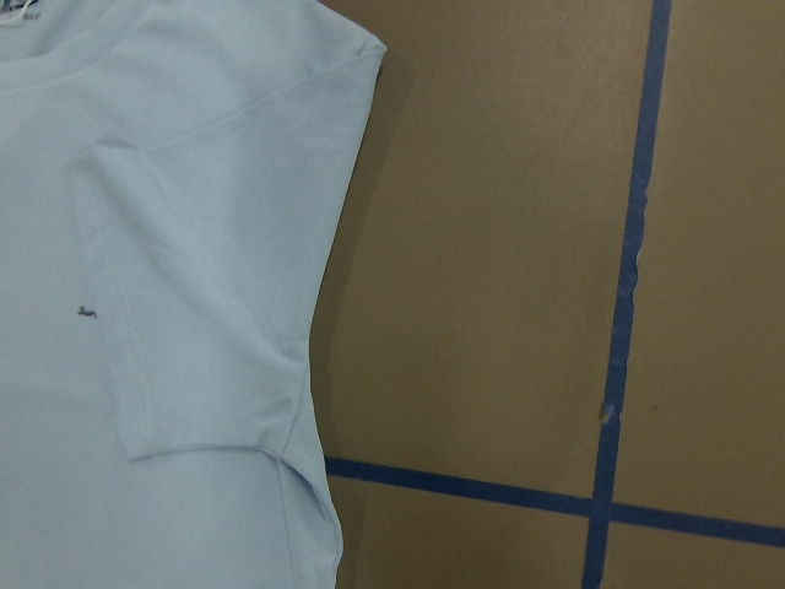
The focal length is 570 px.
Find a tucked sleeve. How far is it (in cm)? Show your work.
Pixel: (209, 223)
Opposite edges: (75, 209), (324, 265)
Apparent size = √((324 − 75)² + (265 − 209)²) = 255 px
True size ≈ 15.5 cm
Depth = focal length × true size / apparent size = 570 × 15.5 / 255 = 34.6 cm
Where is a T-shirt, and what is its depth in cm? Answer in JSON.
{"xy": [180, 135], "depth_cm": 33.5}
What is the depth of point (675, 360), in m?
0.299
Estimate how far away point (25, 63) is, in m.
0.350
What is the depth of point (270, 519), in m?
0.309
